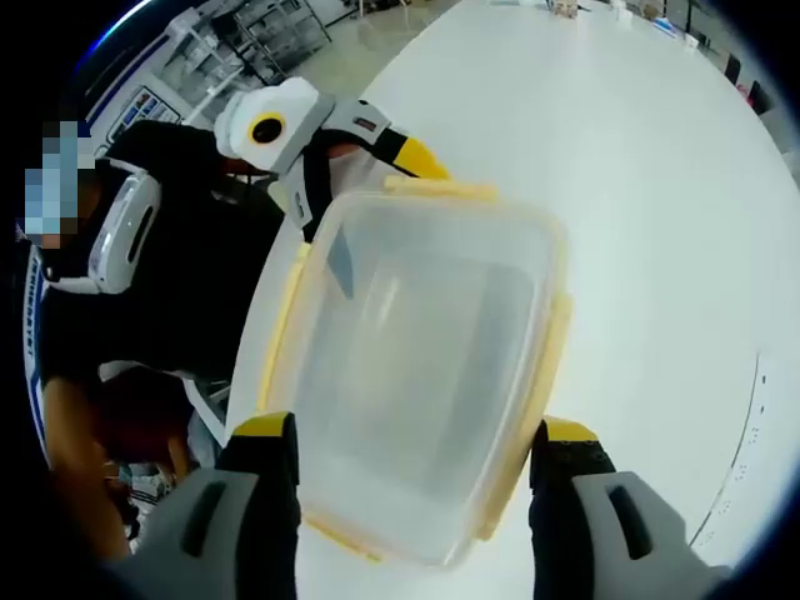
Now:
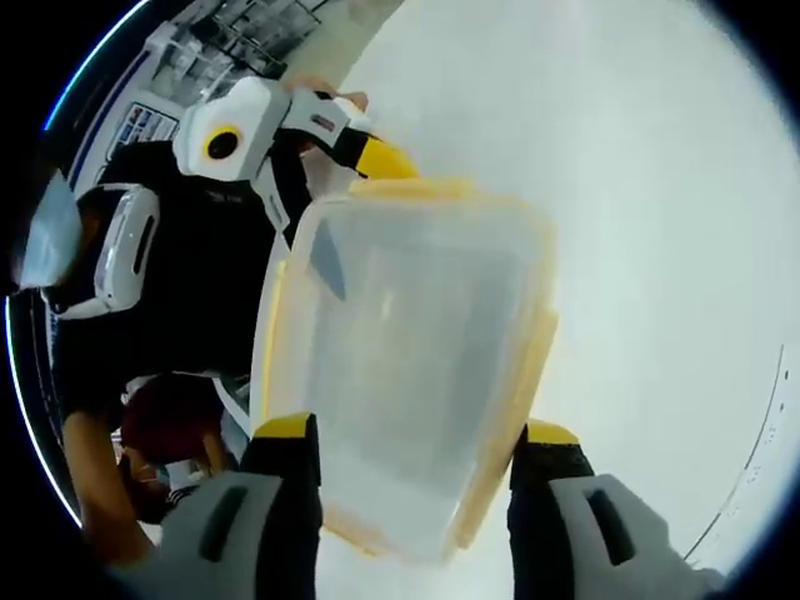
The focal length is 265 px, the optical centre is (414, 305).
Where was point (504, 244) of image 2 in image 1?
[516, 252]
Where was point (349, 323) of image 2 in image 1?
[355, 320]
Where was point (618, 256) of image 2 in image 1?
[616, 269]
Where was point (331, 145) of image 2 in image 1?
[372, 143]
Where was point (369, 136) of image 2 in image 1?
[407, 139]
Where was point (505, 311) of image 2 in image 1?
[516, 314]
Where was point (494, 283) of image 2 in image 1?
[506, 287]
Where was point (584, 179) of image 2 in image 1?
[587, 201]
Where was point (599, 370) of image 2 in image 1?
[602, 370]
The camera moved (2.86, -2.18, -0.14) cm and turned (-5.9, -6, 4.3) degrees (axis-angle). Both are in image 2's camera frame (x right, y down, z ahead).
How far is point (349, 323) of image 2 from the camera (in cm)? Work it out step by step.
In image 1: (355, 320)
Lens distortion: small
Without the rotation = (355, 320) rotated by (5.9, 6, -4.3) degrees = (384, 296)
Shift in x = 384 − 349 = 35 px
Pixels from centre = 384 − 414 = -30 px
Depth = (focal length × move right − pixels from centre × move ahead) / shift = (265 × 2.86 − (-30) × (-0.14)) / 35 = (757.9 − 4.2) / 35 = 753.7 / 35 = 21.5 cm
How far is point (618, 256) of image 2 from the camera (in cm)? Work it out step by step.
In image 1: (616, 269)
Lens distortion: too large to triangulate
Estimated depth ≈ 13.6 cm
